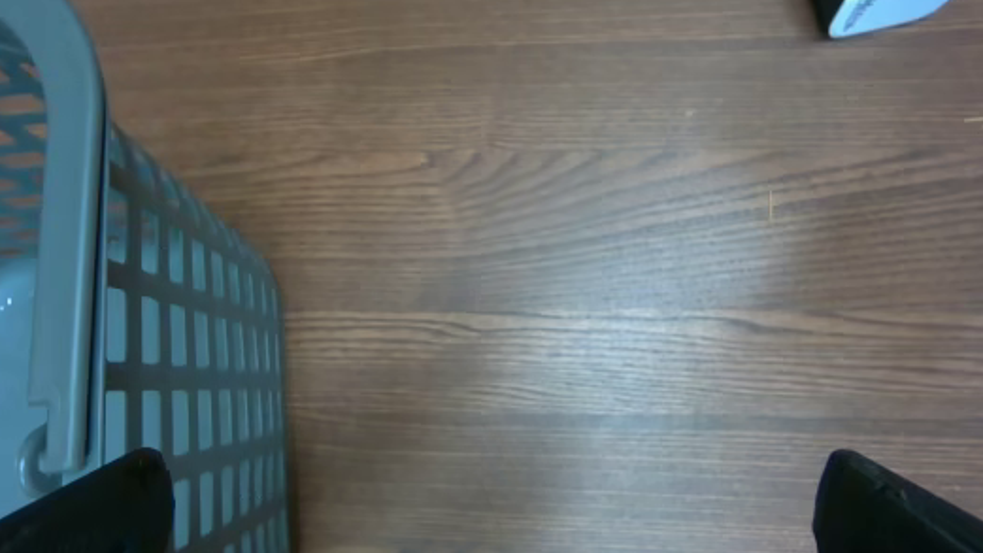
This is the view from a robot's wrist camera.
Where does the grey basket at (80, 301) sit laterally compared with the fingertips?
(a) 11.0 cm left
(b) 11.0 cm right

a

How far in front of the tool tip does the grey basket sit along the approach axis, ignoring sideways offset?
(a) 14.9 cm
(b) 3.8 cm
(c) 7.5 cm
(d) 29.7 cm

c

